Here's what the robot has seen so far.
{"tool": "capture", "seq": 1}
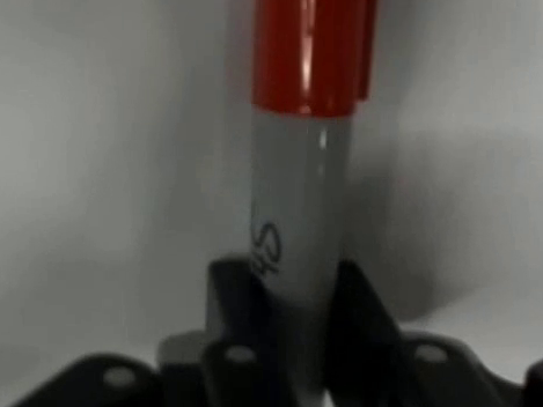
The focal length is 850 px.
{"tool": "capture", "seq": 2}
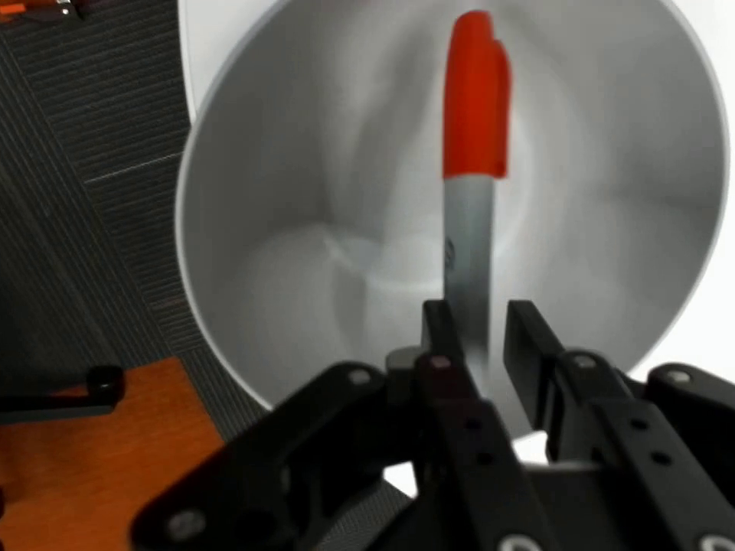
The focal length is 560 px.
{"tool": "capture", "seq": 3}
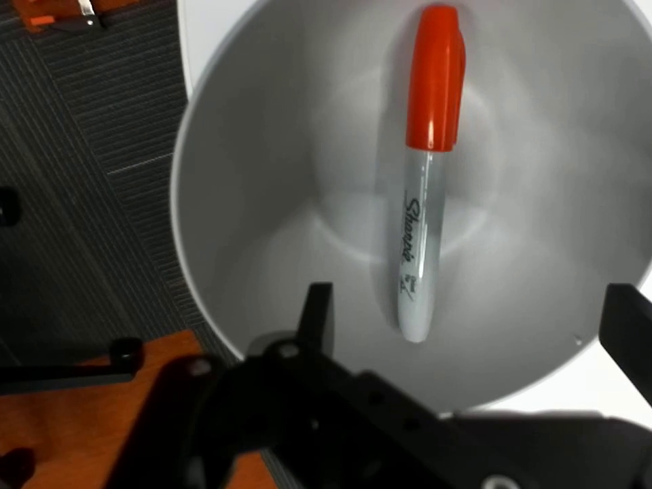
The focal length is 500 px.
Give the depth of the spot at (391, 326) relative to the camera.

0.224 metres

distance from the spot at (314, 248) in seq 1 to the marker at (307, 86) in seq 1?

0.028 metres

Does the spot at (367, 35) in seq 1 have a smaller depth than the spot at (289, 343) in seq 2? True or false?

true

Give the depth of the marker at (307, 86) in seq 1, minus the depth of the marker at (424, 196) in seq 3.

-0.057 metres

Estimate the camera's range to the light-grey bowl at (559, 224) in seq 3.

0.209 metres

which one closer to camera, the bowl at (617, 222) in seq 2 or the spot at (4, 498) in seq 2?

the bowl at (617, 222) in seq 2

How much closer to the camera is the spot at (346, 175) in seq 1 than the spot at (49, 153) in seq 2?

0.775 metres

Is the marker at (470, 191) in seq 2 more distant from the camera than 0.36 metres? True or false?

false

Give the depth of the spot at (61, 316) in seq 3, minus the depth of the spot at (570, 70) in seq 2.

0.912 metres

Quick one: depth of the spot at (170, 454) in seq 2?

1.202 metres

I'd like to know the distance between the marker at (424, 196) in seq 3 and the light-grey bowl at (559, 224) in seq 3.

0.062 metres

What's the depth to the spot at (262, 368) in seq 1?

0.125 metres

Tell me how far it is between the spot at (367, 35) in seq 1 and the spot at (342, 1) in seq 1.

0.013 metres

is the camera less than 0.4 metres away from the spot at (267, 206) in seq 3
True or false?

true

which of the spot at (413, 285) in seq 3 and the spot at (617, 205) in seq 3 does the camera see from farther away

the spot at (413, 285) in seq 3

